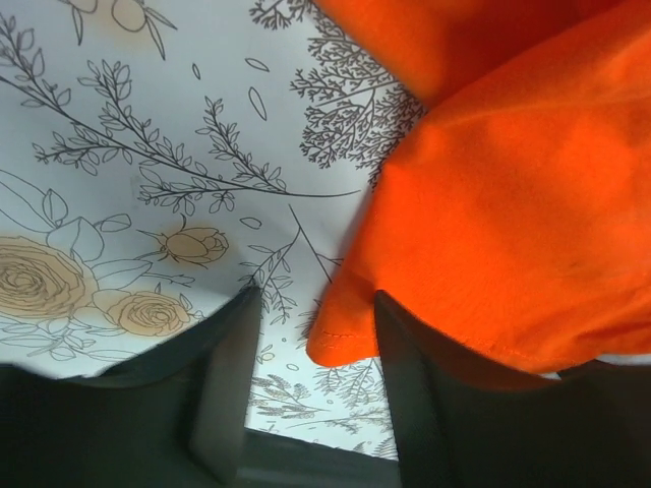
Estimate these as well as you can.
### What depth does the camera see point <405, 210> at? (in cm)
12.9 cm, roughly.

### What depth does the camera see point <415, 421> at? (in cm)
7.7 cm, roughly.

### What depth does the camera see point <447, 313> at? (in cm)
17.4 cm, roughly.

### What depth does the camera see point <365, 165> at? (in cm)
11.9 cm, roughly.

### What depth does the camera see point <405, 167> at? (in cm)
11.8 cm, roughly.

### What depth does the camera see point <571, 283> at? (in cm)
15.9 cm, roughly.

